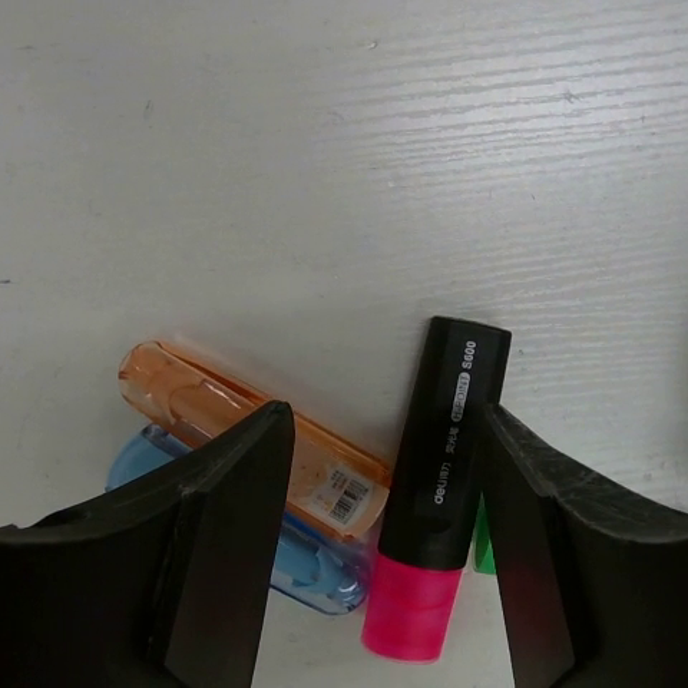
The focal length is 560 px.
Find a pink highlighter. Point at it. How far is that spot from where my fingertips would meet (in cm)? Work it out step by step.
Where the fingertips would meet: pixel (383, 413), depth ≈ 14.9 cm
Pink highlighter: pixel (432, 508), depth ≈ 16.2 cm
Forward = object depth - fingertip depth = 16.2 - 14.9 = 1.3 cm
Right of the fingertips ≈ 1.4 cm
Down from the fingertips ≈ 2.9 cm
Distance = √(forward² + right² + down²) = √(1.3² + 1.4² + 2.9²) = 3.5 cm
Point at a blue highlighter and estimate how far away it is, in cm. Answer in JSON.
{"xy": [320, 572], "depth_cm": 16.8}
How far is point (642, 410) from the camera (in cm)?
17.5
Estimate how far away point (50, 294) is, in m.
0.161
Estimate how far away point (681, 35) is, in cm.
15.7
